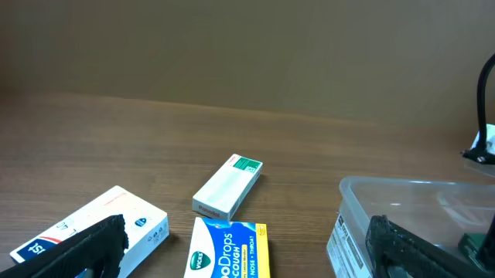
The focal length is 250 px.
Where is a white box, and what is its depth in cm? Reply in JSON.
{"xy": [217, 200], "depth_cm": 30.5}
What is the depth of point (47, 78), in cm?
55.4
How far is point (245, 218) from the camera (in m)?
0.317
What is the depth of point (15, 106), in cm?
48.6
